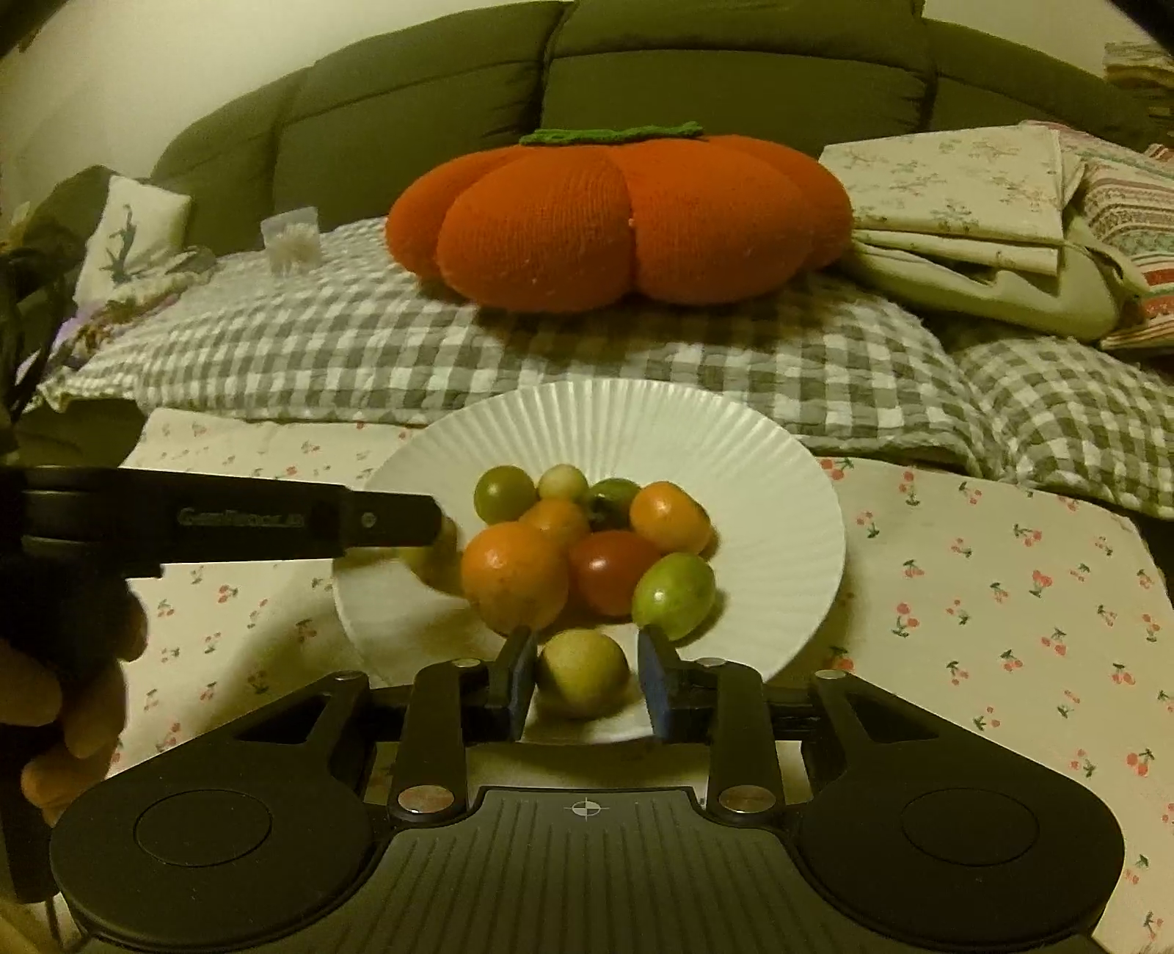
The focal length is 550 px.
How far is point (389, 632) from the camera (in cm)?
19.0
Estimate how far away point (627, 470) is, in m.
0.281
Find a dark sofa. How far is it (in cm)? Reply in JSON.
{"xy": [660, 74], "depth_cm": 61.3}
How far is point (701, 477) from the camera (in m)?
0.263
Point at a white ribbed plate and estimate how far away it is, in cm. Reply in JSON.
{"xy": [771, 470], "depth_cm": 24.3}
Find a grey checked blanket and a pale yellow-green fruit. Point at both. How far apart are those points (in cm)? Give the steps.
Grey checked blanket: at (366, 352), depth ≈ 36.2 cm
Pale yellow-green fruit: at (580, 672), depth ≈ 13.1 cm
Gap in the image plane ≈ 22.0 cm
Depth gap = 36.2 - 13.1 = 23.1 cm
Straight-line distance = √(gap in the image plane² + depth gap²) = √(22.0² + 23.1²) = 31.9 cm
